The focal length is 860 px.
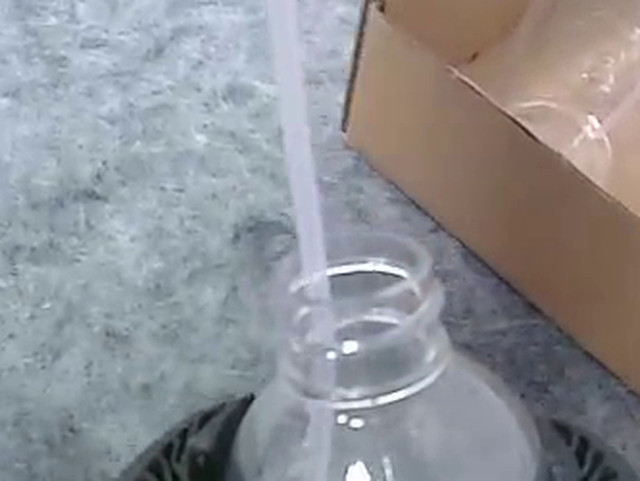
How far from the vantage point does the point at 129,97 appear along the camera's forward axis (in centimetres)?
25.1

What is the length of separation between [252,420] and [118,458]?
8.5cm

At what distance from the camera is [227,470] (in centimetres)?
11.8

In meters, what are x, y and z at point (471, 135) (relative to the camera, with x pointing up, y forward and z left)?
(0.026, 0.212, -0.037)

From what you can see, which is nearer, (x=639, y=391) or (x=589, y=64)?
(x=639, y=391)

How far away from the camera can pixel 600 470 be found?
0.110 meters

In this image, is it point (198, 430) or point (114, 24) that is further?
point (114, 24)

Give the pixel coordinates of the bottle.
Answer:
[368, 480]

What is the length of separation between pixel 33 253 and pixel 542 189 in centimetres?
12.4

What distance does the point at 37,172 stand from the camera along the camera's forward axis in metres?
0.234

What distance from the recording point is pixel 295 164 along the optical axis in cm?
24.3

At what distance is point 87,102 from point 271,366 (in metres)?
0.093

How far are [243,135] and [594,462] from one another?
6.22 inches

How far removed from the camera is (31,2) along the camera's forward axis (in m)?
0.266

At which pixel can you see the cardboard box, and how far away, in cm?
[596,249], 19.8 cm

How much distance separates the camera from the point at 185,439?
4.78 inches

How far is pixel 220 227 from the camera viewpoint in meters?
0.229

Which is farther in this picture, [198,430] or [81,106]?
[81,106]

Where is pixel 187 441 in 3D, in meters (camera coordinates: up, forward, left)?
(-0.028, 0.121, 0.018)
